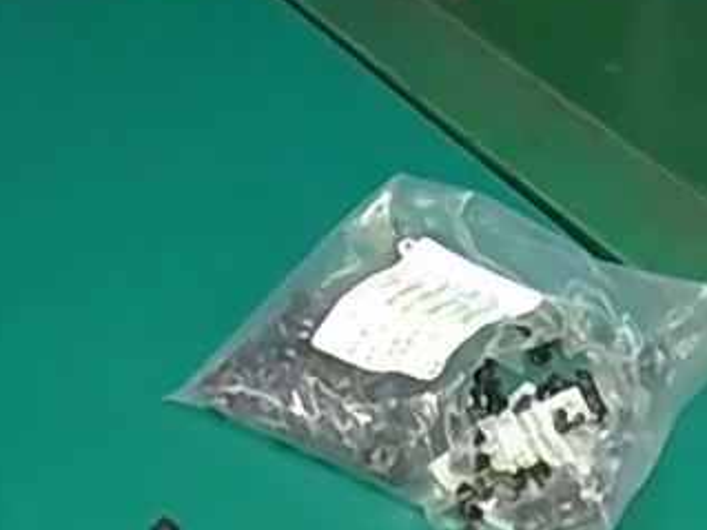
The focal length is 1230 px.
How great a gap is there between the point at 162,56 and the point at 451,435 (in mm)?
600

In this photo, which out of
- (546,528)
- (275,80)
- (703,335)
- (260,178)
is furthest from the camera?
(260,178)

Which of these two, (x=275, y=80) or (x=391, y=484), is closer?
(x=391, y=484)

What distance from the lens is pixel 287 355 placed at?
0.404 m

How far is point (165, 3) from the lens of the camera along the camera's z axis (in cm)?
81.4

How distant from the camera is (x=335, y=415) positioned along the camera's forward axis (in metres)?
0.381

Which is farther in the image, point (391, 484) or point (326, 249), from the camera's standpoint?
point (326, 249)

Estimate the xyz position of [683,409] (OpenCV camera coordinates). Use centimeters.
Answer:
(10.8, 4.7, 40.1)

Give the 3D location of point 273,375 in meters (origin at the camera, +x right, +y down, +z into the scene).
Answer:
(-0.026, 0.036, 0.402)

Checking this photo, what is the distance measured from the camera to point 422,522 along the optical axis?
37.1 centimetres

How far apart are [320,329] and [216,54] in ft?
1.630

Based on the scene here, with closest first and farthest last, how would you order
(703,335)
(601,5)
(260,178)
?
(703,335)
(601,5)
(260,178)

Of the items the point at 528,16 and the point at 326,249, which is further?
the point at 528,16

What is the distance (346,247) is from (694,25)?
253 millimetres

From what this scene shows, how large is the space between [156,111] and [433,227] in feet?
1.990

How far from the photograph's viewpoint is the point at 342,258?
1.461ft

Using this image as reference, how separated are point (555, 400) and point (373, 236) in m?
0.091

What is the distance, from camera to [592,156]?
1.672 ft

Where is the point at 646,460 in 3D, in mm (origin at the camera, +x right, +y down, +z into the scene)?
(90, 60, 378)

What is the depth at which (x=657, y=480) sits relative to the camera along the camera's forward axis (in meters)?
0.371

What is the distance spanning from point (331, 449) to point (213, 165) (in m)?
0.656

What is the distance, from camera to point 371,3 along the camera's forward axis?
0.645 m

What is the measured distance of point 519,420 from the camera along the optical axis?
1.307ft
